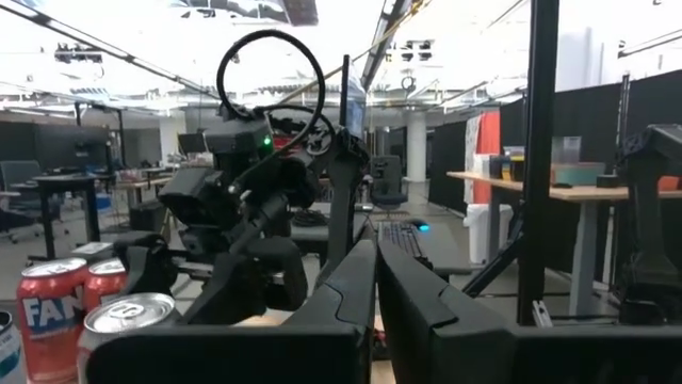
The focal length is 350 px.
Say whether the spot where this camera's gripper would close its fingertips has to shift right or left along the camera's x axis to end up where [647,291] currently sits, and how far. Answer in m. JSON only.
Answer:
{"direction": "right", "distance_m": 0.574}

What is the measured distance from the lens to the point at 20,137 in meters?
3.49

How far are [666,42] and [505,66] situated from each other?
1.64 metres

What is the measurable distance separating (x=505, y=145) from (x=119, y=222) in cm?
468.4

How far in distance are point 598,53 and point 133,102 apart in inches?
225.10

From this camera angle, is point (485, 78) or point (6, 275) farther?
point (485, 78)

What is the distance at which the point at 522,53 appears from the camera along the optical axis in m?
4.64

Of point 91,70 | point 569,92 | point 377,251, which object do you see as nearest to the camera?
point 377,251

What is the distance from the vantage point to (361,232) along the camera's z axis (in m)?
1.23

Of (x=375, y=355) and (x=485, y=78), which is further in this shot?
(x=485, y=78)

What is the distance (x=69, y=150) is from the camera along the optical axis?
11.517ft

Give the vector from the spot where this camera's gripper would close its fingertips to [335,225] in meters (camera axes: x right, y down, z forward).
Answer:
(-0.027, 0.037, 0.528)

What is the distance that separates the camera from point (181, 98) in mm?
4927

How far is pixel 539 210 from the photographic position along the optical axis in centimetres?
61.9

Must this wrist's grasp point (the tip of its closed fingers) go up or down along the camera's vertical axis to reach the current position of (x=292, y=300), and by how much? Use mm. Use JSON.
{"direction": "down", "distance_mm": 65}

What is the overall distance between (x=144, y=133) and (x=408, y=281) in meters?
5.77

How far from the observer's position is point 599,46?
3521 millimetres

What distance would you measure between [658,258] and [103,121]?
5795mm

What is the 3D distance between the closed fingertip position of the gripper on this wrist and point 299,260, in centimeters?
17.7

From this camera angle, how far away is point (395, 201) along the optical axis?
4677 mm

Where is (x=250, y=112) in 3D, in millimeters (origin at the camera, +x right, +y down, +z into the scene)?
(-97, -86, 360)

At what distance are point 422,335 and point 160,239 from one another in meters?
0.32

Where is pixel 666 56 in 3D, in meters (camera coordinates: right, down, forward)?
(3.523, -1.518, 3.740)

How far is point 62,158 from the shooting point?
3.48 m

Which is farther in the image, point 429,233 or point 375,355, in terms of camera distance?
point 429,233

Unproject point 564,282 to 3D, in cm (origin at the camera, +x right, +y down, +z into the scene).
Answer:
(186.5, 73.7, 289.8)

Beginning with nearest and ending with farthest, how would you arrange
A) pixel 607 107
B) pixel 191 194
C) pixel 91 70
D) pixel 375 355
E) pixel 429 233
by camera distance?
1. pixel 191 194
2. pixel 375 355
3. pixel 429 233
4. pixel 607 107
5. pixel 91 70
